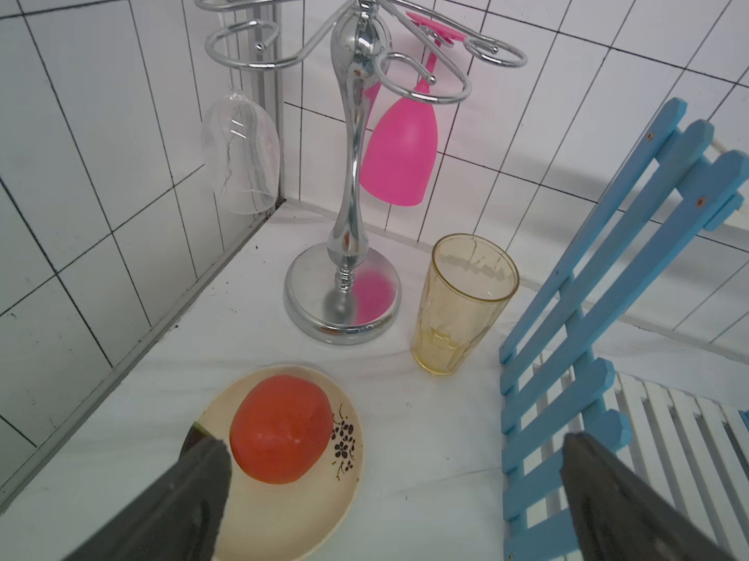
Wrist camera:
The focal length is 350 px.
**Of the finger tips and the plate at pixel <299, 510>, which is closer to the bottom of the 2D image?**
the plate at pixel <299, 510>

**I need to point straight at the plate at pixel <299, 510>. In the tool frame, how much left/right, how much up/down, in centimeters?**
left by 6.5 centimeters, down by 21.4 centimeters

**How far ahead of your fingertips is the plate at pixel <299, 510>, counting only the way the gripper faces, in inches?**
3.9 inches

